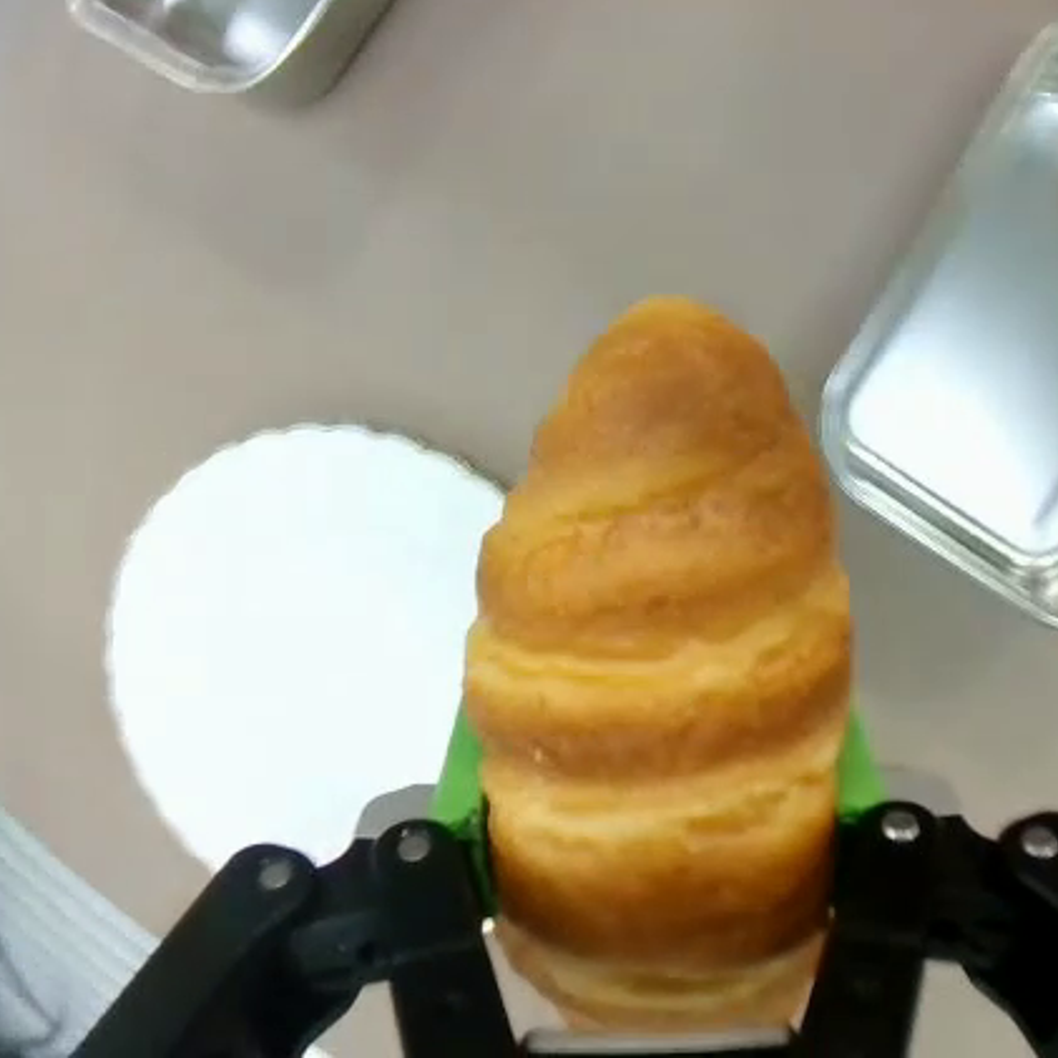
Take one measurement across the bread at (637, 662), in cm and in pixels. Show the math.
True size ≈ 4.7 cm
Opposite edges: (466, 662), (848, 662)
Size in the image = 848 - 466 = 382 px
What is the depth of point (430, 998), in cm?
7.8
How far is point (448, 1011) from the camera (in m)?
0.077
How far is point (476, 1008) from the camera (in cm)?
7.7
